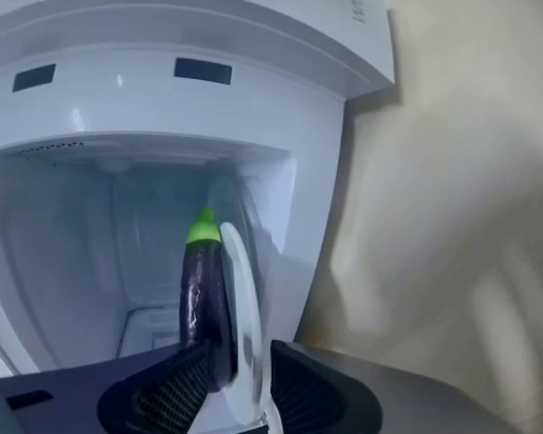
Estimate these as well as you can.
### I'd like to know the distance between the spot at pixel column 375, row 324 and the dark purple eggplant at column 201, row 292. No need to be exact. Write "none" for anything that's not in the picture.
112 millimetres

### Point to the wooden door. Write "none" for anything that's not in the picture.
none

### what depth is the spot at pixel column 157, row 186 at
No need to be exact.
284 millimetres

